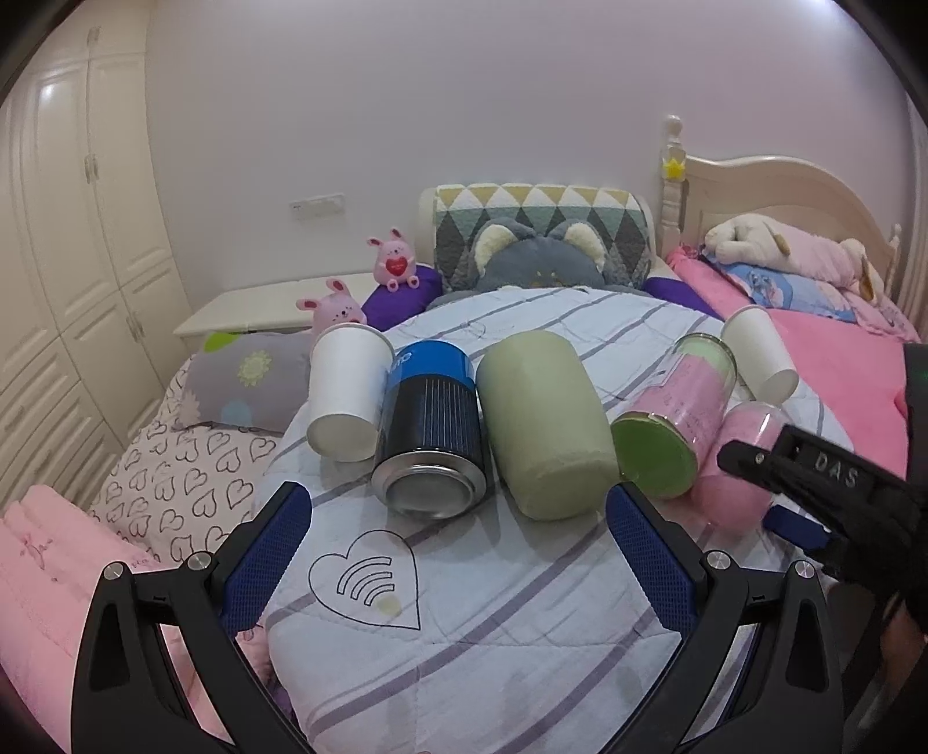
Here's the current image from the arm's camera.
Query: If I crop a thin strip at a time from the right side, which of the pale green cup at pixel <542, 423> or the short pink cup at pixel <733, 501> stays in the picture longer?
Result: the pale green cup
Query: Would the pink-green bottle at pixel <675, 418> be right of centre in a horizontally flipped copy of this image?
Result: no
Query: From the camera's view, which side of the white paper cup at pixel <345, 399> should I push, right or left, to slide it toward the pink-green bottle at pixel <675, 418>?
Result: left
